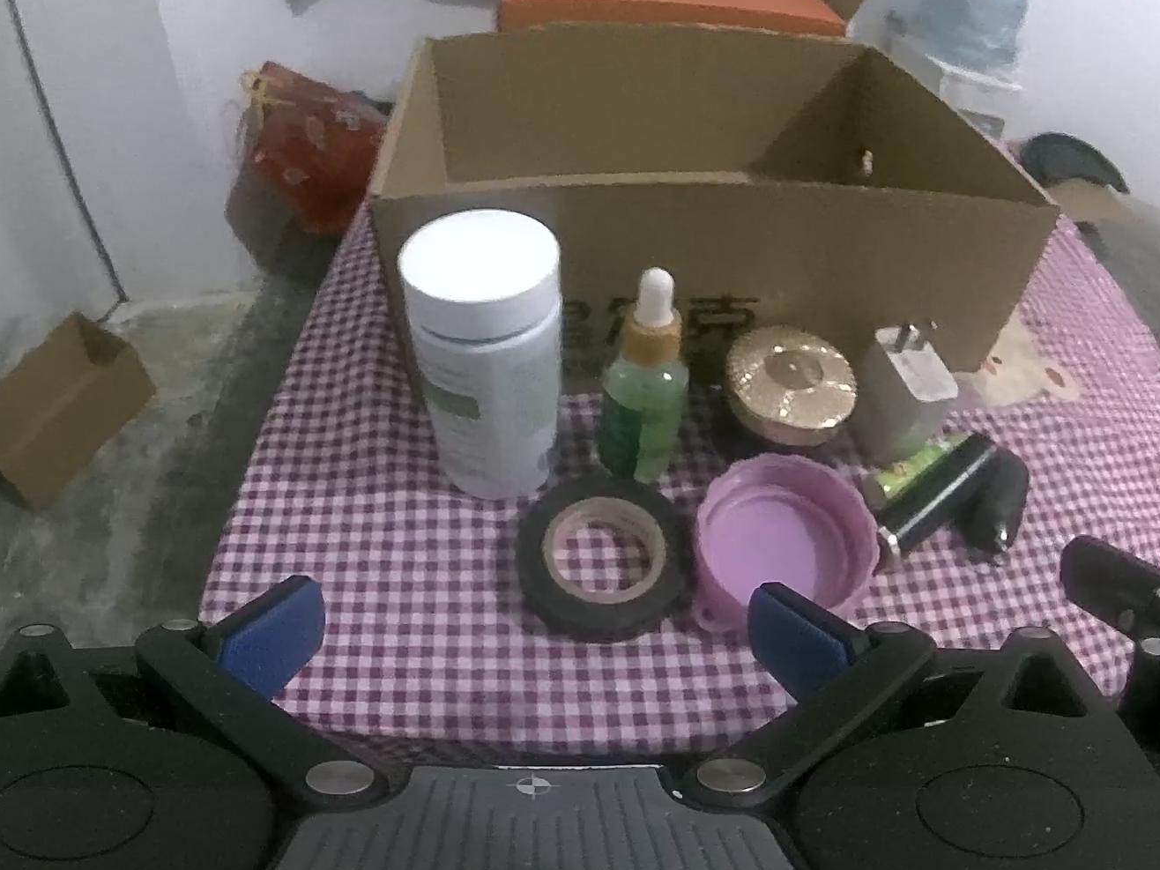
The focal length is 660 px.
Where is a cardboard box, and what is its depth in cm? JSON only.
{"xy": [95, 385], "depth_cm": 81.3}
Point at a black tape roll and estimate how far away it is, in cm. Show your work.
Location: (576, 612)
Edge pixels: (516, 559), (687, 559)
Apparent size = 687 − 516 = 171 px
True size ≈ 6.0 cm
Distance = focal length × true size ÷ apparent size = 660 × 6.0 ÷ 171 = 23.2 cm
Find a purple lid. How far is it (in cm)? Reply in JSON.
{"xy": [786, 520], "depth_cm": 24.3}
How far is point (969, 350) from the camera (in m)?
0.281
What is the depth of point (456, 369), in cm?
20.2
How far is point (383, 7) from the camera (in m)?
1.161
